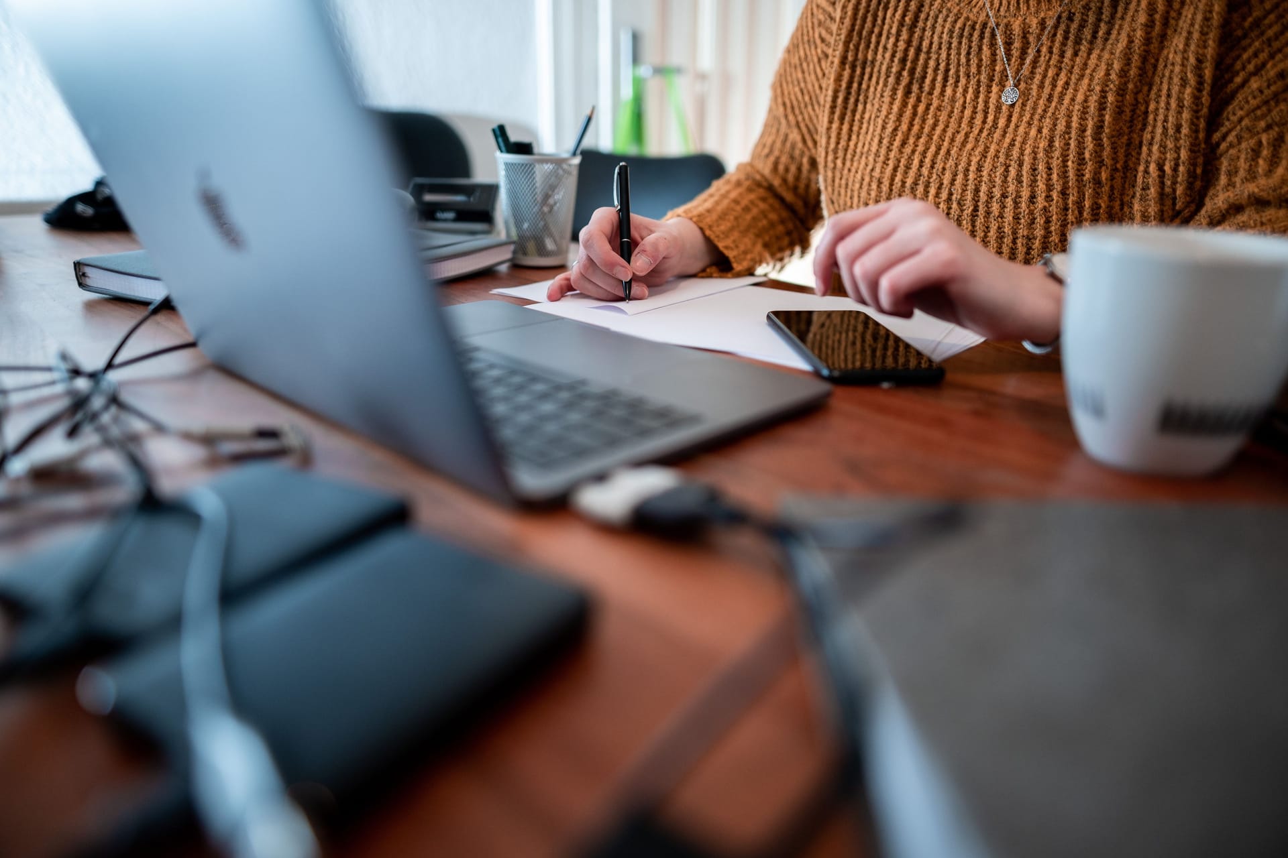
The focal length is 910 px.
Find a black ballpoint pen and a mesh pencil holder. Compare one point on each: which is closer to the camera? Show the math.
Black ballpoint pen: at (624, 218), depth ≈ 70.6 cm
Mesh pencil holder: at (539, 205), depth ≈ 83.5 cm
Comparison: 70.6 < 83.5
Closer to the camera: black ballpoint pen
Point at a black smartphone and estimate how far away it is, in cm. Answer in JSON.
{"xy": [853, 348], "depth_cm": 54.9}
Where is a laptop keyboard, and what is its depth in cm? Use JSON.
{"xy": [559, 411], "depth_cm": 42.0}
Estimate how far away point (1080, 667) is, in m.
0.276
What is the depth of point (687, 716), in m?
0.272
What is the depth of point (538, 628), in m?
0.283
